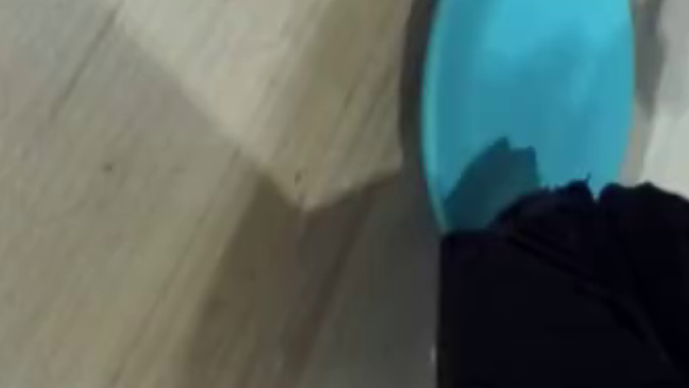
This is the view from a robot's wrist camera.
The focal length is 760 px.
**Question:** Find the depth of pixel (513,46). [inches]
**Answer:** 7.9 inches

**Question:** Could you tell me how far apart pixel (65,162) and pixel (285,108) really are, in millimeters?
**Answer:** 45 millimeters

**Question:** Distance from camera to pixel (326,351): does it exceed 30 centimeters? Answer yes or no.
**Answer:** no

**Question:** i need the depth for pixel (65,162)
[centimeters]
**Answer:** 12.1 centimeters

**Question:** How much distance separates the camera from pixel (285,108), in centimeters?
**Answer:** 15.1 centimeters

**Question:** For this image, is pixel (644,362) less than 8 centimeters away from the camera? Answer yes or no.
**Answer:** no

